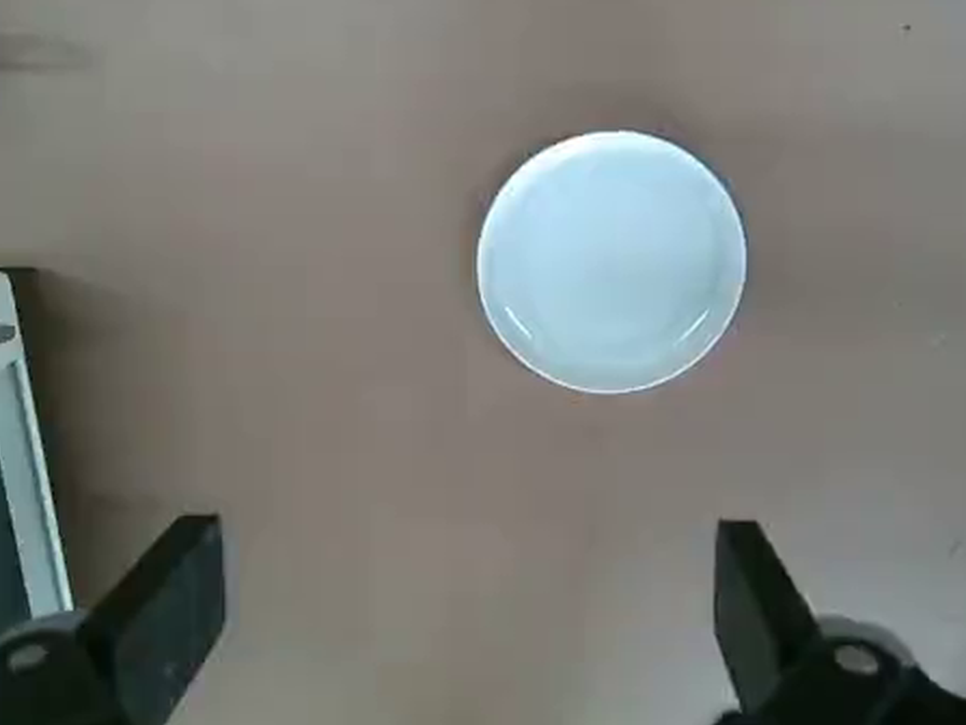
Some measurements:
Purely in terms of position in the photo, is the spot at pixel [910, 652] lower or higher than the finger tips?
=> lower
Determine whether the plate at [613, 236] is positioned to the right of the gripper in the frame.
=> yes
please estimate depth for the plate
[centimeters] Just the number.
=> 59.0
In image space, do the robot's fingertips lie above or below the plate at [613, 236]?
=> below
